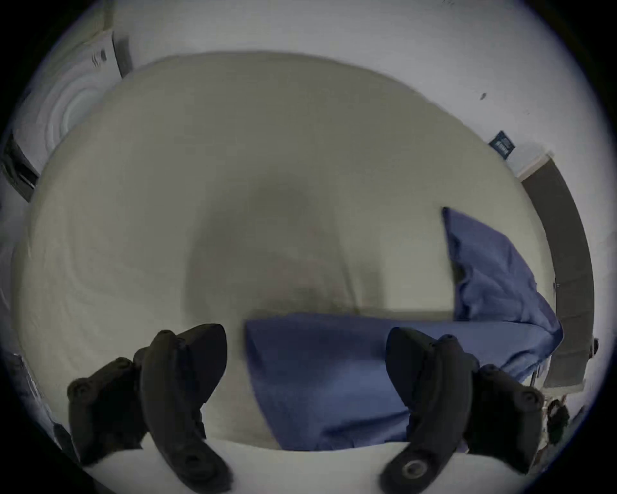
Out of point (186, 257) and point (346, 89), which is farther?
point (346, 89)

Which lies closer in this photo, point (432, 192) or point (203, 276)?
point (203, 276)

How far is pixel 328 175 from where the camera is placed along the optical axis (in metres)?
0.159

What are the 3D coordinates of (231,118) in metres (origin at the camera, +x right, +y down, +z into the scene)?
(-0.092, -0.154, 0.169)

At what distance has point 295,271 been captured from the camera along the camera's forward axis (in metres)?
0.123

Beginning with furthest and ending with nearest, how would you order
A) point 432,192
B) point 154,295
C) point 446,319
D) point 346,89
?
point 346,89
point 432,192
point 446,319
point 154,295

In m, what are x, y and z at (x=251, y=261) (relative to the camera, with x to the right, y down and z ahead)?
(-0.039, 0.009, 0.120)

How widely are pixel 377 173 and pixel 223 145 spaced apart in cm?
16.1

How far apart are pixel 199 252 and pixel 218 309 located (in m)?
0.042

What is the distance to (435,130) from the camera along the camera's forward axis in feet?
0.918

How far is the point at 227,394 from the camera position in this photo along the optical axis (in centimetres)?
8.6

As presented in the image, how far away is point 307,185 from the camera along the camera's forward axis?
0.492 ft

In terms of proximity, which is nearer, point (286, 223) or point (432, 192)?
point (286, 223)

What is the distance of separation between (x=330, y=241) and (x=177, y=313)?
12.2 centimetres

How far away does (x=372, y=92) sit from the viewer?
280 mm

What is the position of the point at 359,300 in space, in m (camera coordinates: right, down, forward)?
(0.036, 0.038, 0.124)

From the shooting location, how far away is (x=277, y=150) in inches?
6.30

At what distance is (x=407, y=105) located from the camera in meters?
0.301

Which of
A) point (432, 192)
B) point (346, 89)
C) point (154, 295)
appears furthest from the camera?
point (346, 89)

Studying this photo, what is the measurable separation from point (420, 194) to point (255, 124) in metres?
0.203

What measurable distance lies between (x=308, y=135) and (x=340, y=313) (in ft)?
0.589

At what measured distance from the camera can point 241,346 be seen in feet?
0.327

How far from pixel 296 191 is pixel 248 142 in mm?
80
